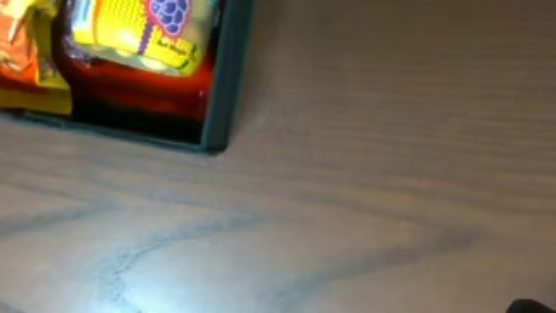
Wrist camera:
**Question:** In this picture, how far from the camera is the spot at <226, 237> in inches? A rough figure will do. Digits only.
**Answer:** 12

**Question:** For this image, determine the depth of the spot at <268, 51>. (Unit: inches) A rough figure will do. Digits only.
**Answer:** 12

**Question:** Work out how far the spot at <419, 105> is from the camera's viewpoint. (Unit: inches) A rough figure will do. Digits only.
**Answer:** 12

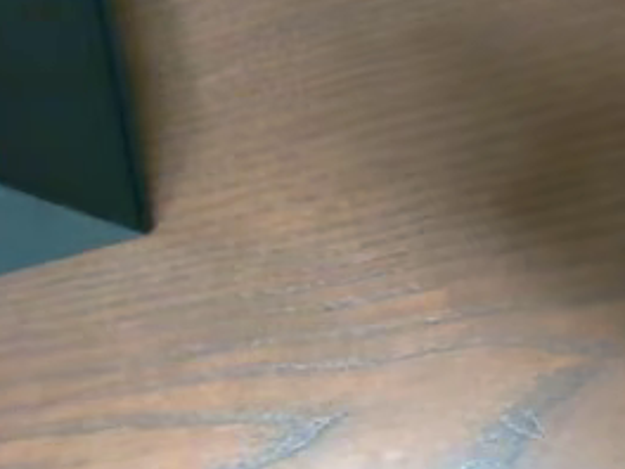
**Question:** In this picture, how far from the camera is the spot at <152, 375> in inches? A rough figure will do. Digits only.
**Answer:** 10

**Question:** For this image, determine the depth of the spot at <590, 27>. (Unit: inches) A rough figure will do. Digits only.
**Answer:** 10

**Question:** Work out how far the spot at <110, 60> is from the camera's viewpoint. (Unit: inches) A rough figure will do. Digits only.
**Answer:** 11

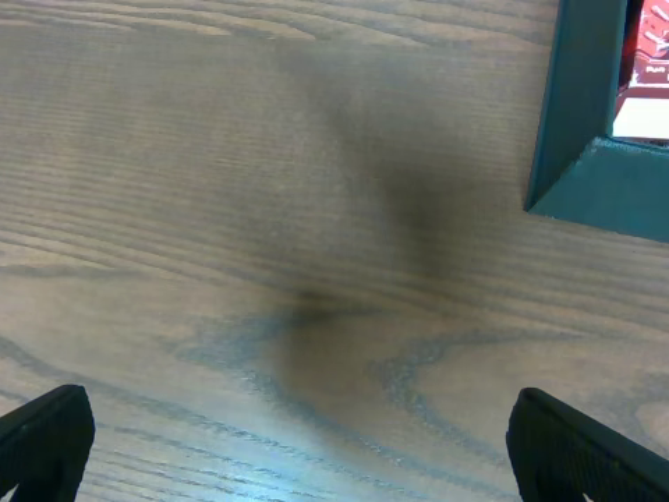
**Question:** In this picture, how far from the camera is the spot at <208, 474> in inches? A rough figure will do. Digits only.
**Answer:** 9

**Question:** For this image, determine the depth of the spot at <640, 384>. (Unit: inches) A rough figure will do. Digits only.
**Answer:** 9

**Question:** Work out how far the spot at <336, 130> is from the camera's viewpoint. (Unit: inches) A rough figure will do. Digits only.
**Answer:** 11

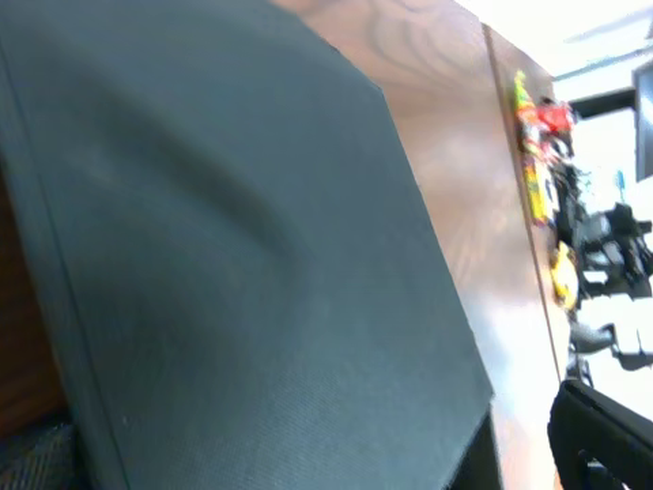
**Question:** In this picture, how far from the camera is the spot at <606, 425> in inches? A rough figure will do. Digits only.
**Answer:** 3

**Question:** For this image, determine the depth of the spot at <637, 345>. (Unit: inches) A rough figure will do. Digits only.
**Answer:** 56

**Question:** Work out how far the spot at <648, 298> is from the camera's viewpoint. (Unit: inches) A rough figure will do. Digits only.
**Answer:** 51

